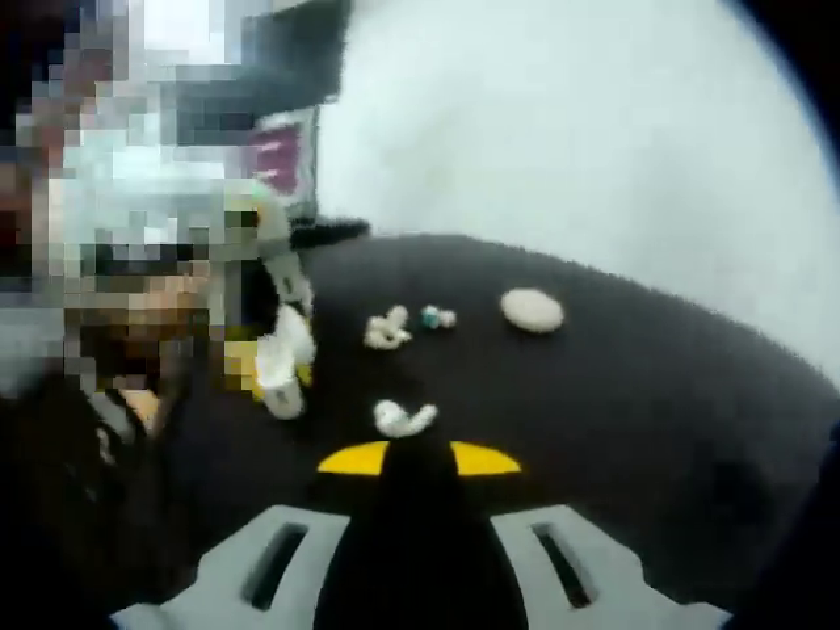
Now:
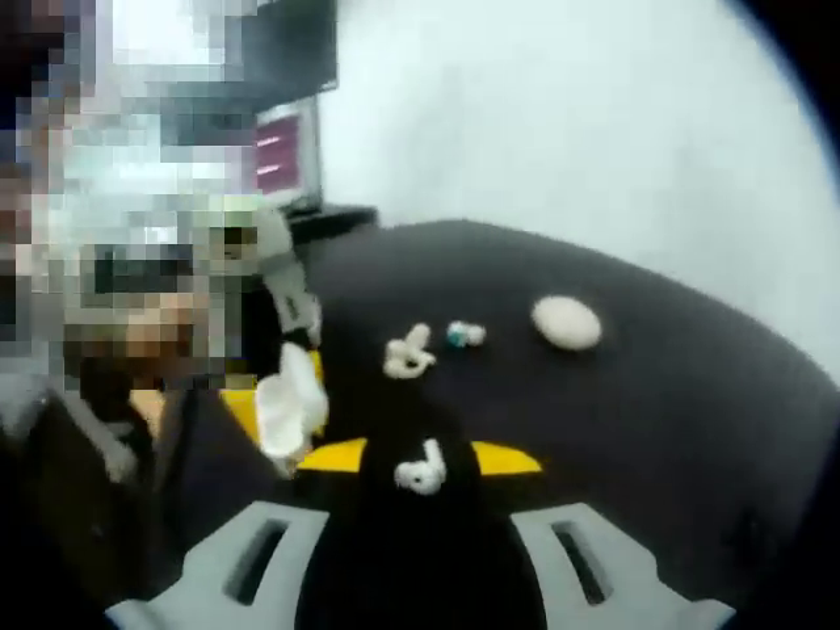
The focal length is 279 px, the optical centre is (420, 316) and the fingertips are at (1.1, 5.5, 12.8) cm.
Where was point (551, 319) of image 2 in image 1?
[518, 306]
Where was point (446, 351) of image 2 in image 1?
[421, 330]
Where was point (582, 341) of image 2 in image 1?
[545, 324]
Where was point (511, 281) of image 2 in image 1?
[485, 280]
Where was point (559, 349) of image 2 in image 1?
[524, 331]
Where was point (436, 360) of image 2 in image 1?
[411, 337]
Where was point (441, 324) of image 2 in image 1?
[417, 307]
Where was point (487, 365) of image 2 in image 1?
[457, 342]
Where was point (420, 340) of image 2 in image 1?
[398, 319]
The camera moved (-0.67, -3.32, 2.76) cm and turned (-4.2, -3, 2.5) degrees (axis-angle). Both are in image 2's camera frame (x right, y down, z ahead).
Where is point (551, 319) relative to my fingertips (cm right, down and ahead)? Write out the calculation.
In image 1: (518, 306)
Lens distortion: small
Corrected for the turn = (518, 306) rotated by (4.2, 3, -2.5) degrees = (534, 280)
Shift in y = 280 − 319 = -39 px
Pixels from centre = 280 − 316 = -36 px
Depth = (focal length × move down − pixels from centre × move ahead) / shift = (279 × (-3.32) − (-36) × 2.76) / (-39) = (-926.28 − (-99.36)) / (-39) = -826.92 / (-39) = 21.2 cm
Right of the camera ≈ 10.9 cm
Down from the camera ≈ 0.2 cm
Offset = (right, down, depth) − fingertips = (10.9, 0.2, 21.2) − (1.1, 5.5, 12.8) = (9.8, -5.3, 8.4) cm
Between the fingers? no
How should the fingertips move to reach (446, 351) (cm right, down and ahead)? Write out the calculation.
In image 1: (421, 330)
Lens distortion: small
Corrected for the turn = (421, 330) rotated by (4.2, 3, -2.5) degrees = (436, 309)
Shift in y = 309 − 351 = -42 px
Pixels from centre = 309 − 316 = -7 px
Depth = (focal length × move down − pixels from centre × move ahead) / shift = (279 × (-3.32) − (-7) × 2.76) / (-42) = (-926.28 − (-19.32)) / (-42) = -906.96 / (-42) = 21.6 cm
Right of the camera = (x − centre x) × depth / focal length = (446 − 420) × 21.6 / 279 = 2.0 cm
Down from the camera = (y − centre y) × depth / focal length = (351 − 316) × 21.6 / 279 = 2.7 cm
Offset = (right, down, depth) − fingertips = (2.0, 2.7, 21.6) − (1.1, 5.5, 12.8) = (0.9, -2.8, 8.8) cm
Between the fingers? no
